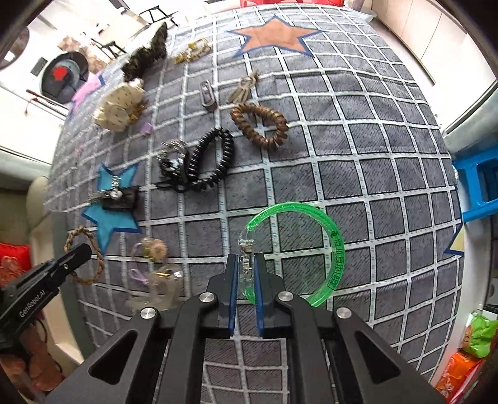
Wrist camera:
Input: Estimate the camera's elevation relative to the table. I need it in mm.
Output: 162
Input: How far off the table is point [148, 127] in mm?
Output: 0
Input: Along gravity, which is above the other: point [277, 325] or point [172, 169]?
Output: point [277, 325]
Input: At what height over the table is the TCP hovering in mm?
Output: 32
